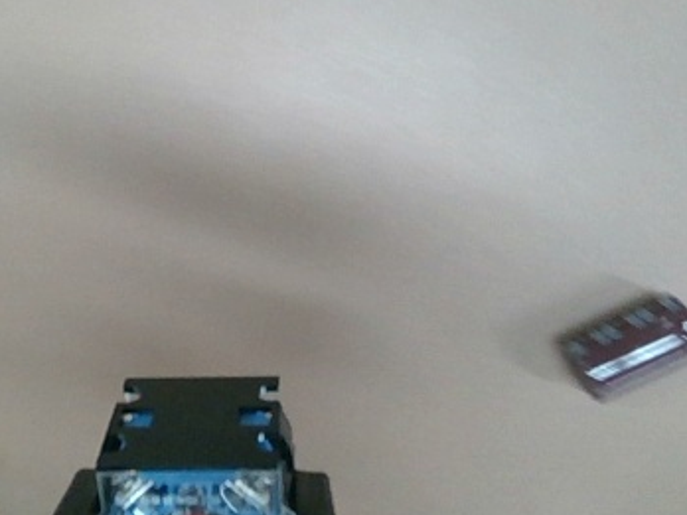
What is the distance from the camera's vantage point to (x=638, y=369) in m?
0.347

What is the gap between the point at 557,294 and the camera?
14.35 inches

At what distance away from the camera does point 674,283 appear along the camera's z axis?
36.6 cm

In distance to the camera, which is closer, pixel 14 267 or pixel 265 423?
pixel 265 423

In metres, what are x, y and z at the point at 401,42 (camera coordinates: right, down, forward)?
(0.025, -0.095, 0.340)

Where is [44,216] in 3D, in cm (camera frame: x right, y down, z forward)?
(-14.1, -2.0, 34.7)

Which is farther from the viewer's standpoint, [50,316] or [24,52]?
[50,316]

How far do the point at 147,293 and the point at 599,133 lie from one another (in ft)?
0.716

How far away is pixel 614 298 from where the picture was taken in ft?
1.200

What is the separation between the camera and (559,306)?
366 millimetres

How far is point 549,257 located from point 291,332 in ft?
0.405

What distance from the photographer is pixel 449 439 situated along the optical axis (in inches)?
14.80

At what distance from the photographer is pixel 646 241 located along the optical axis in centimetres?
36.1

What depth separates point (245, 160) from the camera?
1.138 feet

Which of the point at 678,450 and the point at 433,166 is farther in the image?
the point at 678,450

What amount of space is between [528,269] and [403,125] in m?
0.088

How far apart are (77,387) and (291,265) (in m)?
0.121

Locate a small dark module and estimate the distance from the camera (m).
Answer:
[634, 342], 0.346 m
